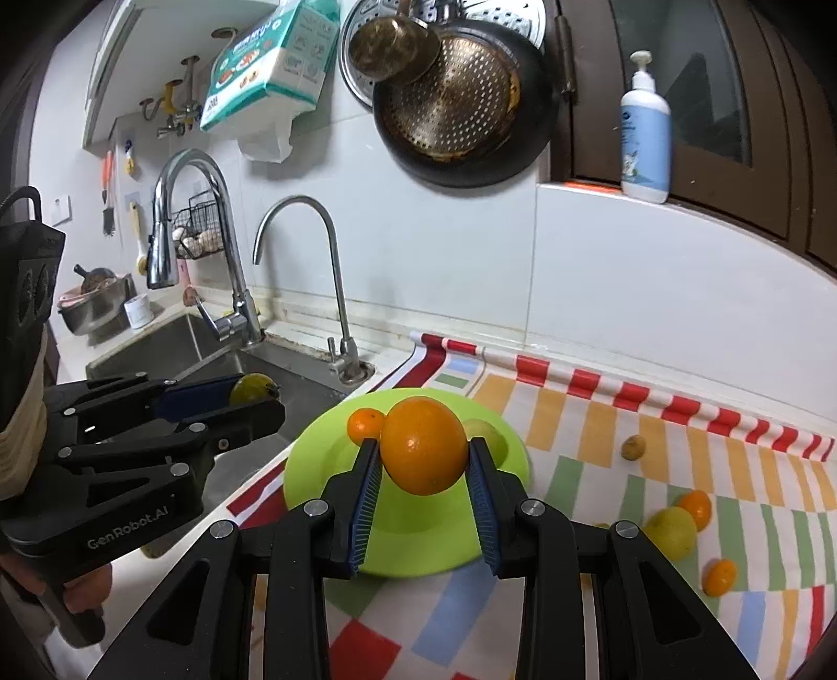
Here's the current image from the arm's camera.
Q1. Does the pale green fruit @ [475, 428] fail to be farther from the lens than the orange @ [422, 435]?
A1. no

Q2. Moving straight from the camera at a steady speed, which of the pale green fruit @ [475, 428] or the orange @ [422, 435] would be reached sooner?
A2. the orange

